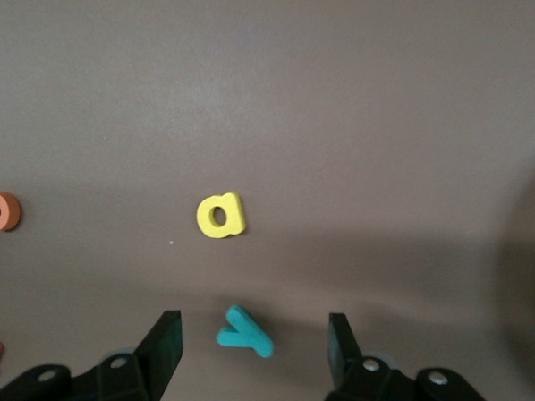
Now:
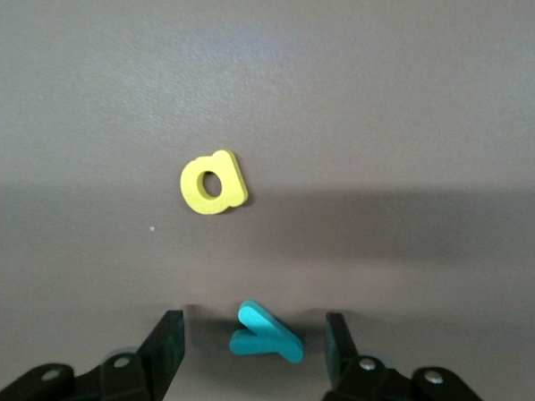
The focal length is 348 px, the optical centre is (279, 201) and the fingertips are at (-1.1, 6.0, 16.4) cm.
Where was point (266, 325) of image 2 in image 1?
[246, 326]
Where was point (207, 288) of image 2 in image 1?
[205, 292]
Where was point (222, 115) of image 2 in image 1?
[233, 166]
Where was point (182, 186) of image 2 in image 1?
[197, 215]
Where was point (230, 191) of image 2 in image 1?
[232, 222]
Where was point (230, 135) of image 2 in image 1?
[237, 182]
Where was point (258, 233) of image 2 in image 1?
[249, 255]
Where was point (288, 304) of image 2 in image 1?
[266, 311]
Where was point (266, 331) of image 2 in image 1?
[246, 330]
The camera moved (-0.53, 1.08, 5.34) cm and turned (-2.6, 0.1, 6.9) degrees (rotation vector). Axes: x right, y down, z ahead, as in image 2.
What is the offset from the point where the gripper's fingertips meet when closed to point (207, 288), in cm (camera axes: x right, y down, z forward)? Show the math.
In image 1: (205, 292)
Lens distortion: small
Without the rotation = (205, 292) rotated by (2.6, -0.1, -6.9) degrees = (216, 284)
Shift in x = 216 - 207 = 9 px, too small to triangulate
Estimated depth ~ 15.9 cm
Right of the camera = (x - centre x) * depth / focal length = (207 - 279) * 15.9 / 348 = -3.3 cm
Down from the camera = (y - centre y) * depth / focal length = (288 - 201) * 15.9 / 348 = 4.0 cm
From the fingertips = (right, down, depth) - fingertips = (-3.3, 4.0, 15.9) - (-1.1, 6.0, 16.4) = (-2.2, -2.0, -0.5) cm
Between the fingers? no
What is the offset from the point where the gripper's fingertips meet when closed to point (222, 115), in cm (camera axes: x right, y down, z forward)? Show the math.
In image 1: (233, 166)
Lens distortion: small
Without the rotation = (233, 166) rotated by (2.6, -0.1, -6.9) degrees = (227, 156)
Shift in y = 156 - 115 = 41 px
Pixels from centre = 156 - 201 = -45 px
Depth = (focal length * move down - pixels from centre * move ahead) / shift = (348 * 1.08 - (-45) * 5.34) / 41 = (375.84 - (-240.3)) / 41 = 616.14 / 41 = 15.0 cm
Right of the camera = (x - centre x) * depth / focal length = (222 - 279) * 15.0 / 348 = -2.5 cm
Down from the camera = (y - centre y) * depth / focal length = (115 - 201) * 15.0 / 348 = -3.7 cm
From the fingertips = (right, down, depth) - fingertips = (-2.5, -3.7, 15.0) - (-1.1, 6.0, 16.4) = (-1.4, -9.7, -1.4) cm
Between the fingers? no
